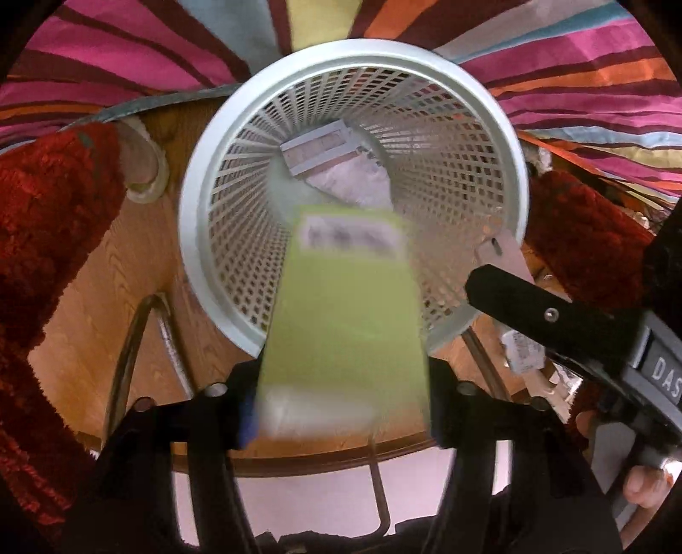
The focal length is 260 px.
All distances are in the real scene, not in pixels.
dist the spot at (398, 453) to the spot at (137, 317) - 33.1 in.
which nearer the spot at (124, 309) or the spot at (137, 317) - The spot at (137, 317).
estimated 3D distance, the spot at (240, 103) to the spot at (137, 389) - 27.0 in.
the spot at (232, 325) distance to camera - 6.5 in.
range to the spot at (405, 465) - 26.8 in.
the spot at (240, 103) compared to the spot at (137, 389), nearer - The spot at (240, 103).
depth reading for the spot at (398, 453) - 28.3 in.
